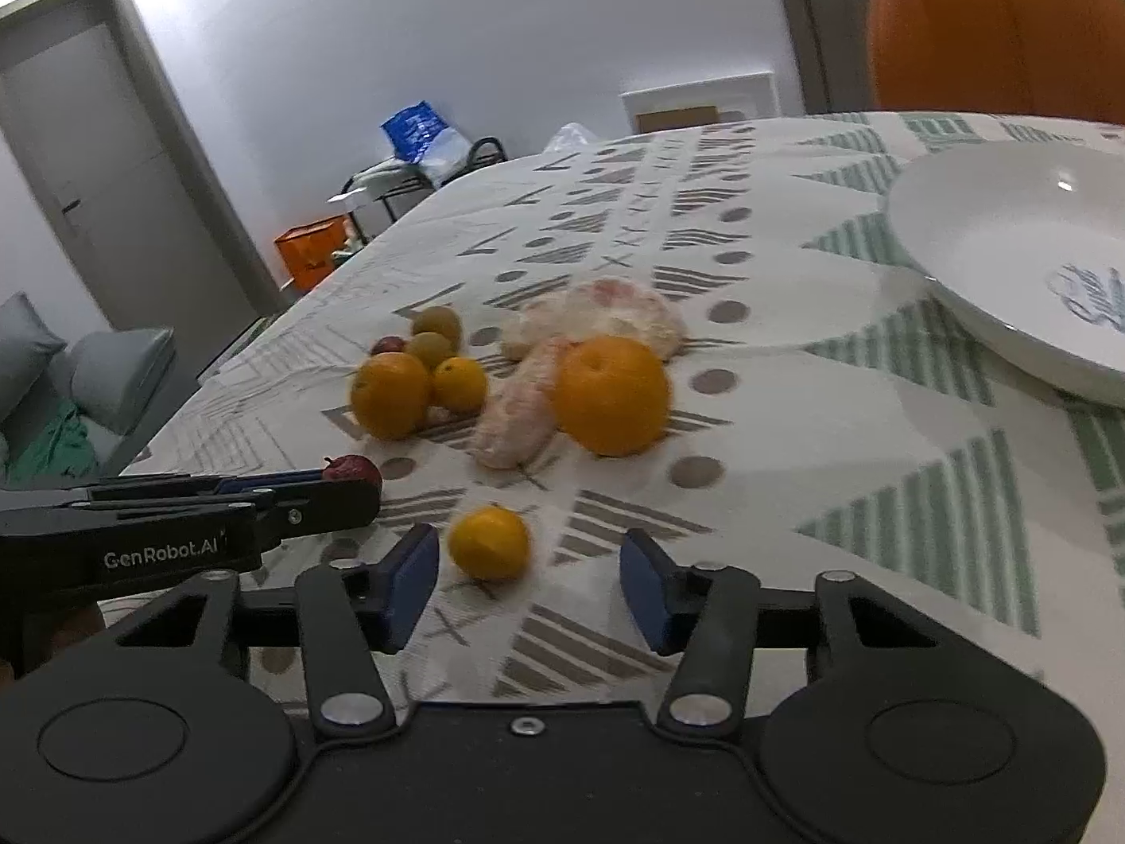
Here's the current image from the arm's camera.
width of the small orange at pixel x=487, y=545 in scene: 2.6 centimetres.
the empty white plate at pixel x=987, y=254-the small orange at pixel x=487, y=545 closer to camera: The small orange.
